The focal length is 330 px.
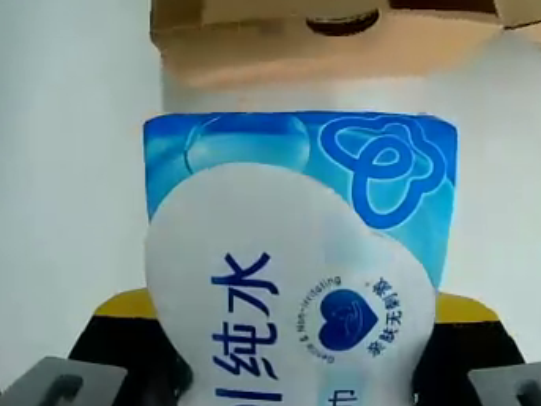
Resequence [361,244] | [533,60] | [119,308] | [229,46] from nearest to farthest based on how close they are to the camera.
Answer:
[361,244], [119,308], [229,46], [533,60]

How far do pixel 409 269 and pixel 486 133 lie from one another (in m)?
0.187

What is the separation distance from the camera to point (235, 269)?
2.79 inches

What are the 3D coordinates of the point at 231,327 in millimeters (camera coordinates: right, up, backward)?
(-9, -29, -73)

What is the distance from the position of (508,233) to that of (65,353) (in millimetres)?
360

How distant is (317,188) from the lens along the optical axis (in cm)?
6.8

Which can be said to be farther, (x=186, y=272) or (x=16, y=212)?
(x=16, y=212)

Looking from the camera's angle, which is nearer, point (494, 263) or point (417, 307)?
point (417, 307)

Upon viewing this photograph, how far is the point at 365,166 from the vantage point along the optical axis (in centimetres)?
6.8

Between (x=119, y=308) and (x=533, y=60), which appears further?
(x=533, y=60)

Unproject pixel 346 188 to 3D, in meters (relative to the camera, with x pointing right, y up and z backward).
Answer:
(0.016, 0.003, -0.069)

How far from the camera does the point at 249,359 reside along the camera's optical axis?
7.3 cm

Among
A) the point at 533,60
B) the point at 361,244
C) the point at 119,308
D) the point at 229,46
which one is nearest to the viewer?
the point at 361,244

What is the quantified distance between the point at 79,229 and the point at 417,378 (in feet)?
0.728

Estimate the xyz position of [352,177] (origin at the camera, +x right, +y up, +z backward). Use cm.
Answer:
(1.7, 0.5, -6.9)

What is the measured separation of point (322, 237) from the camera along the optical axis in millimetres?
69

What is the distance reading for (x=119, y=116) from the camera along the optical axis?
0.203 metres

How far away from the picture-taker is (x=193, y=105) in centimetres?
20.1

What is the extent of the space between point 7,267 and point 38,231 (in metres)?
0.060

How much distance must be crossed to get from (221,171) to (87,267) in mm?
197

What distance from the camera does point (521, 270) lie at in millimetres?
203

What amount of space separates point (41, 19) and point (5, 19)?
0.186ft

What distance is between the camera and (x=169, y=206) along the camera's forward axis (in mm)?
70
